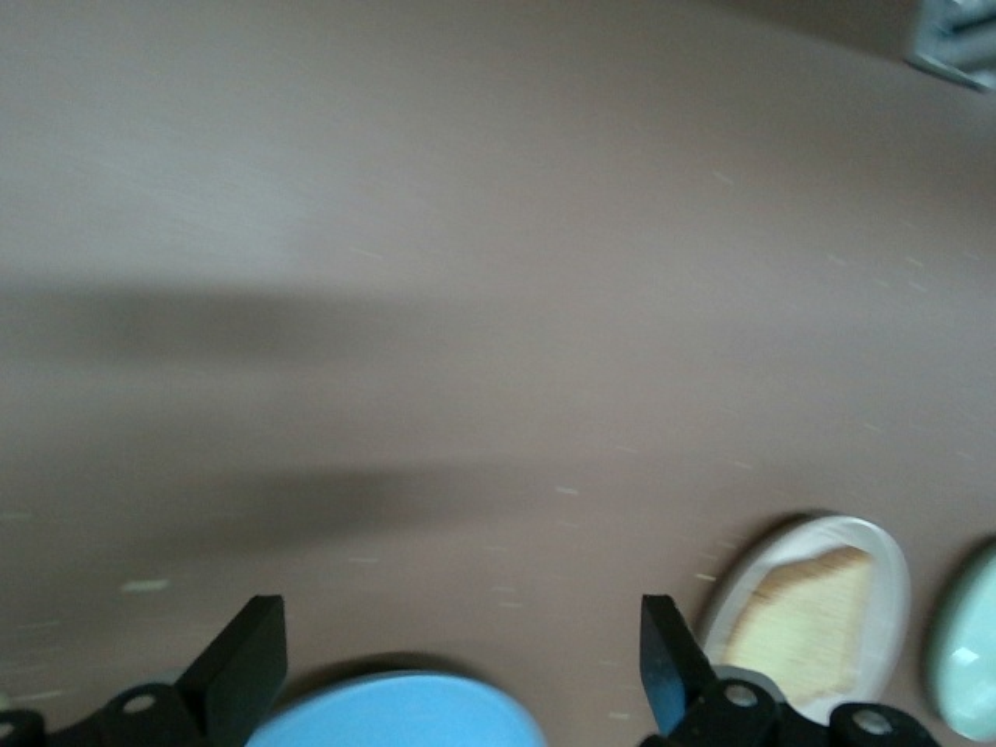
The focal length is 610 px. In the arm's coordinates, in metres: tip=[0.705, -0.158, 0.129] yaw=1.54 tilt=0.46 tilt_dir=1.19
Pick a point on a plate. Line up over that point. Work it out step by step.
Plate: pixel (413, 708)
Where the gripper would land: (358, 449)
Offset right in the image ≈ 0.014 m
Offset up in the image ≈ -0.146 m
Image right, in the arm's axes = (cos(yaw), sin(yaw)) = (cos(1.54), sin(1.54)) = (0.031, 1.000)
Image up, in the arm's axes = (-sin(yaw), cos(yaw)) = (-1.000, 0.031)
Move = offset right * image right + offset up * image up = 0.014 * (0.031, 1.000) + (-0.146) * (-1.000, 0.031) = (0.146, 0.009) m
Goal = tip + move = (0.705, -0.158) + (0.146, 0.009) = (0.851, -0.149) m
Length of the move = sqrt(0.146^2 + 0.009^2) = 0.146 m
Lined up before moving (within 0.02 m)? 0.146 >= 0.02, so no
